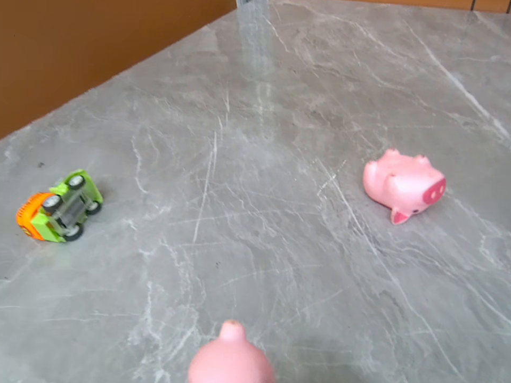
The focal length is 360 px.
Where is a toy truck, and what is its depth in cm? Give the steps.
Position in the image: (55, 213)
Edge pixels: (49, 191), (76, 239)
Apparent size = √((76 − 49)² + (239 − 191)²) = 55 px
True size ≈ 3.5 cm
Depth = focal length × true size / apparent size = 360 × 3.5 / 55 = 22.9 cm
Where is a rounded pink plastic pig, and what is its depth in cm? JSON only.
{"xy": [232, 377], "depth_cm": 8.8}
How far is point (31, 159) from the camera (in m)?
0.336
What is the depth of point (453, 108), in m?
0.281
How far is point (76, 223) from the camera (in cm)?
25.3
